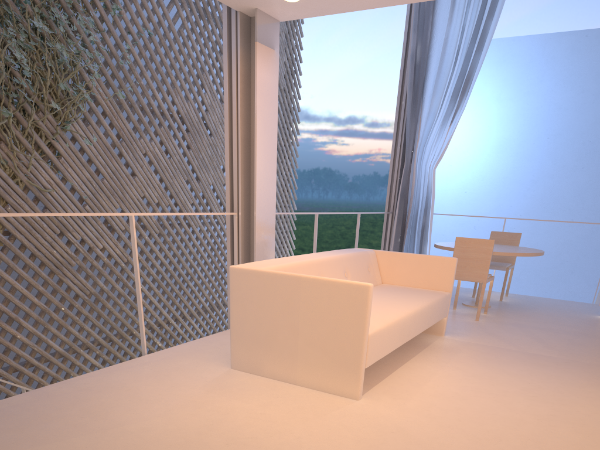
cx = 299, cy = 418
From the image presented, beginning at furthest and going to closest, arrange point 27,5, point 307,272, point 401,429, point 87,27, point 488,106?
point 488,106 > point 87,27 > point 27,5 > point 307,272 > point 401,429

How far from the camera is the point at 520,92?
7886 millimetres

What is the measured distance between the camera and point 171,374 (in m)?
1.62

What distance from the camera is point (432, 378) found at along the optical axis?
5.58 ft

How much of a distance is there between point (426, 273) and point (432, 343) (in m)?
0.33

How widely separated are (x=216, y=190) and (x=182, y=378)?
3.33 meters

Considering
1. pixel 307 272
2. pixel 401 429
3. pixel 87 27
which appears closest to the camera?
pixel 401 429

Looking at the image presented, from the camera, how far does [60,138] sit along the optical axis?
2.82 meters

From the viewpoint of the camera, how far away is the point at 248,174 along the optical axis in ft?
6.64

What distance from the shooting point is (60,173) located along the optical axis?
4.27 m

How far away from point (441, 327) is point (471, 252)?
55cm

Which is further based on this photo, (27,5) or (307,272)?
(27,5)

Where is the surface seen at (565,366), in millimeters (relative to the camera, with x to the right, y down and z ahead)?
(1044, -206, 1898)

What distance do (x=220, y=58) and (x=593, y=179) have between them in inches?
262

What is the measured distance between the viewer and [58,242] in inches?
117

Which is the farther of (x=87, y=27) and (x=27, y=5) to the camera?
(x=87, y=27)

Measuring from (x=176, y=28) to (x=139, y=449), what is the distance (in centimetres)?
561

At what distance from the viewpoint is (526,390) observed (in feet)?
5.35

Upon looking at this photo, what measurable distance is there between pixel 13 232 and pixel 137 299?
1.53m

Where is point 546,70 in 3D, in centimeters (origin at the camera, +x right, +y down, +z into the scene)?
(390, -551, 762)

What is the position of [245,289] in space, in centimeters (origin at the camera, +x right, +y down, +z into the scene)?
(-17, -42, 155)

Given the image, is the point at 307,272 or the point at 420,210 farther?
the point at 420,210

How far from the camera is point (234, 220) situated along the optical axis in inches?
81.4
